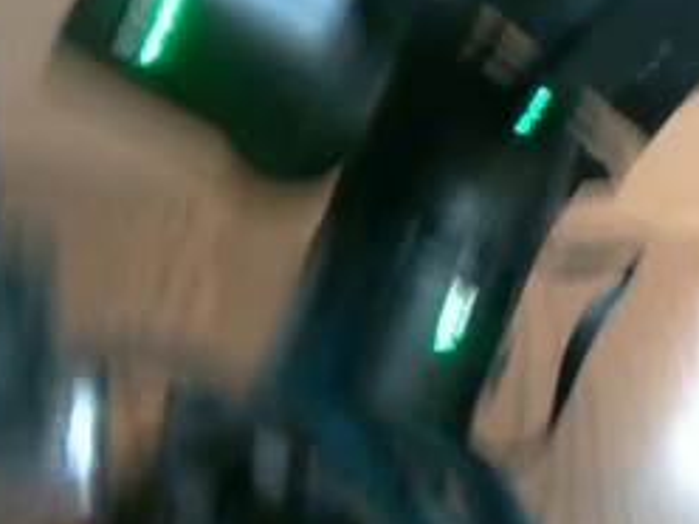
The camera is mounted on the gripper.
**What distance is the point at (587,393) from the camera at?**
Approx. 63.8 cm.

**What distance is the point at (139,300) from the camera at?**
Approx. 72.5 cm.

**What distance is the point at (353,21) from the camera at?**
Approx. 20.9 cm.

